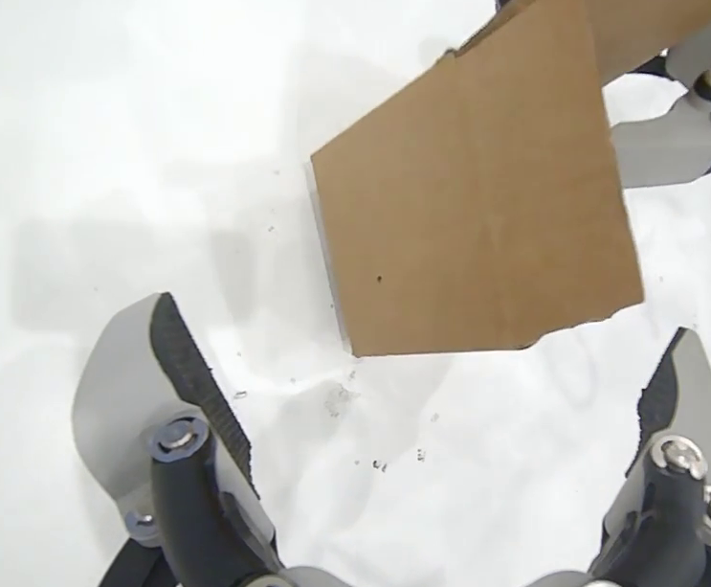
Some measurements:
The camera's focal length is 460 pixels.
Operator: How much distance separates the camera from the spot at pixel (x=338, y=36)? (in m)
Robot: 0.208 meters
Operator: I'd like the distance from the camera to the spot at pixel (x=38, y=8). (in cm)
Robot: 16.3 centimeters
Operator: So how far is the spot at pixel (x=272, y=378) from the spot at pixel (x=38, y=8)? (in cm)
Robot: 14.7 centimeters
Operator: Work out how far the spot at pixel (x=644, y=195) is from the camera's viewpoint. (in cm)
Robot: 29.6 centimeters
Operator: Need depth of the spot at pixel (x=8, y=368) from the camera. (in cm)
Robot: 14.9 centimeters
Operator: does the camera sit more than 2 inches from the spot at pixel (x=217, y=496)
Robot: Yes
